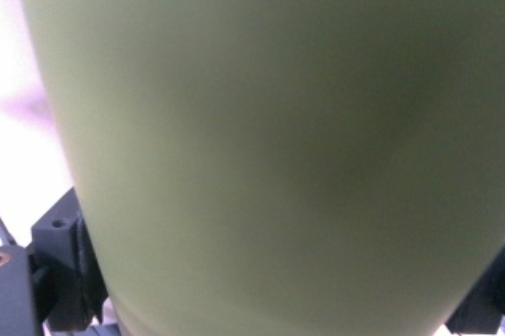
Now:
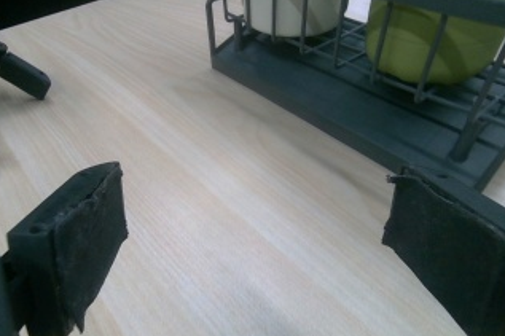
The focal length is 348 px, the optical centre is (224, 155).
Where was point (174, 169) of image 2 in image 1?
out of view
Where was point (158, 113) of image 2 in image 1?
out of view
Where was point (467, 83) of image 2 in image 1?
out of view
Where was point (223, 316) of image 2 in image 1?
out of view
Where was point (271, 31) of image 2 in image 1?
hidden
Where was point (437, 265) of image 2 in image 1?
on the gripper
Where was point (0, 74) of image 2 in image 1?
out of view
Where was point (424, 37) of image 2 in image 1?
out of view
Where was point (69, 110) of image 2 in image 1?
out of view
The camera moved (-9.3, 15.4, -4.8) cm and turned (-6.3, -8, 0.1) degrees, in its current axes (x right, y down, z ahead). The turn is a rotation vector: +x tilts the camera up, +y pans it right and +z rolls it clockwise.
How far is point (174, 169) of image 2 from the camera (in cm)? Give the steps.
Match in image 1: out of view, so can't triangulate
Depth ≈ 22.6 cm
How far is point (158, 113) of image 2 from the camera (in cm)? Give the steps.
Match in image 1: out of view, so can't triangulate
Depth ≈ 27.4 cm
